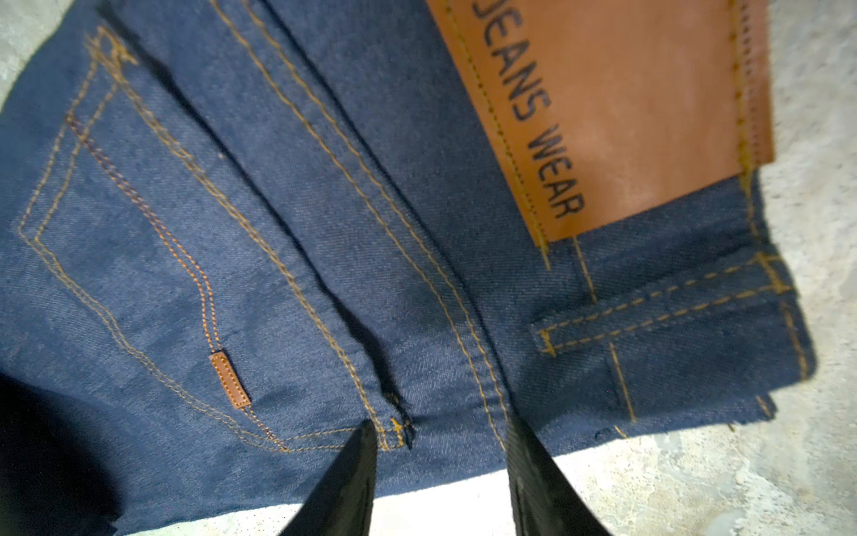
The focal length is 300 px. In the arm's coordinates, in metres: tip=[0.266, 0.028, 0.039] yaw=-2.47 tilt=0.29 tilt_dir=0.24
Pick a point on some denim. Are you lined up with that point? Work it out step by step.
Denim: at (272, 142)
Going straight down, the gripper lands at: (448, 395)
Gap right in the picture ~ -0.048 m
Gap up in the picture ~ 0.081 m
Picture right, in the arm's axes = (cos(yaw), sin(yaw)) = (cos(-2.47), sin(-2.47)) = (-0.783, -0.622)
Picture up, in the arm's axes = (-sin(yaw), cos(yaw)) = (0.622, -0.783)
Move = gap right * picture right + gap up * picture up = -0.048 * (-0.783, -0.622) + 0.081 * (0.622, -0.783) = (0.088, -0.034) m
New position = tip + move = (0.266, 0.028) + (0.088, -0.034) = (0.354, -0.006) m
Length of the move = sqrt(0.088**2 + (-0.034)**2) = 0.094 m
Lined up (within 0.02 m)? 0.094 >= 0.02, so no
